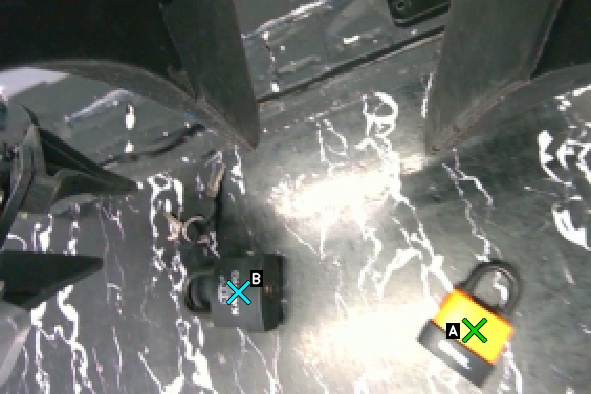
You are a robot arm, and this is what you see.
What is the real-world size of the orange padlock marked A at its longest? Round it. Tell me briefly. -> 7 centimeters end to end.
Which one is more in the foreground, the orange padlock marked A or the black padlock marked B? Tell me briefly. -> The orange padlock, it seems.
